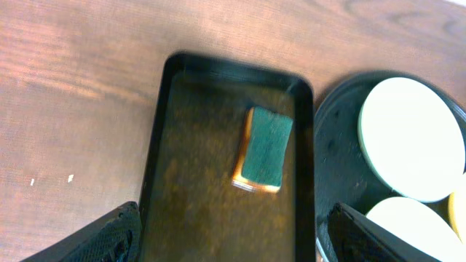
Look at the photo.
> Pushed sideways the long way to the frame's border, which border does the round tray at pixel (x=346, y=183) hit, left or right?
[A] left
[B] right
A
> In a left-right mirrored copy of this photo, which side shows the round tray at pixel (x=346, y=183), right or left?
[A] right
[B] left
B
